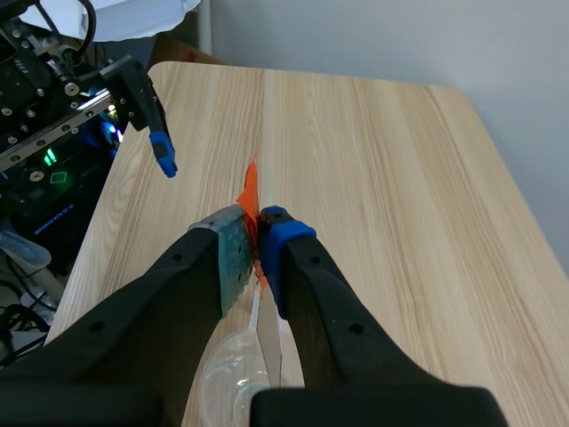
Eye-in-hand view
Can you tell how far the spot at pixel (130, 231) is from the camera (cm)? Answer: 41.7 centimetres
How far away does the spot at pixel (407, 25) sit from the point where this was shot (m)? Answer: 0.659 metres
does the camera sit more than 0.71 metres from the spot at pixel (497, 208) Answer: No
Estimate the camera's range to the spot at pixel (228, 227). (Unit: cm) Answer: 11.0 centimetres
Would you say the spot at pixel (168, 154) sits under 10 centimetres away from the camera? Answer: No
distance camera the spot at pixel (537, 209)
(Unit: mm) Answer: 728 millimetres
